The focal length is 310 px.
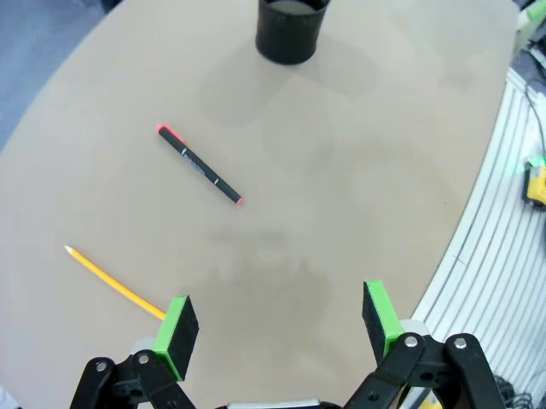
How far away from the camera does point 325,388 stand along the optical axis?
0.322 m

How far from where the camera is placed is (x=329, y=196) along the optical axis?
0.353 metres

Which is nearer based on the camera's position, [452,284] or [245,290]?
[245,290]

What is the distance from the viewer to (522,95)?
0.555 m

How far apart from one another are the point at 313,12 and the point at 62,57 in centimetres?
180.5

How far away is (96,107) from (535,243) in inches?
33.56

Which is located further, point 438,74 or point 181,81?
point 438,74

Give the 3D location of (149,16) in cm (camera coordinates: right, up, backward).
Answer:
(-18.7, 28.9, -37.3)

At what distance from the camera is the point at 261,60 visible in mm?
371

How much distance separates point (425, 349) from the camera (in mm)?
88

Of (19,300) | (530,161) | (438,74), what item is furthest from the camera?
(530,161)

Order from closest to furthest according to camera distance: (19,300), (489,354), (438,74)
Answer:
(19,300) < (438,74) < (489,354)

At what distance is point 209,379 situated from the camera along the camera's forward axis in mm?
316

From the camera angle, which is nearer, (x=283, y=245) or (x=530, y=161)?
(x=283, y=245)

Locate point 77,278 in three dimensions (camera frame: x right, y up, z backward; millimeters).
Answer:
(-243, -84, -321)

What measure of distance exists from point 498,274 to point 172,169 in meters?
0.607

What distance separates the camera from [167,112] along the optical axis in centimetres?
35.5

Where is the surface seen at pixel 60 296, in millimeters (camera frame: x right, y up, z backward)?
(-271, -110, -316)

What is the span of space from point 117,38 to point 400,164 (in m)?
0.436

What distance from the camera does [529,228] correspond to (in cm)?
50.9

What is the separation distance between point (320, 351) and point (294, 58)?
35.7 centimetres

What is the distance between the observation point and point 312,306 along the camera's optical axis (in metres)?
0.335

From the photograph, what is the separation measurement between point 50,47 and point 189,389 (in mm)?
2053
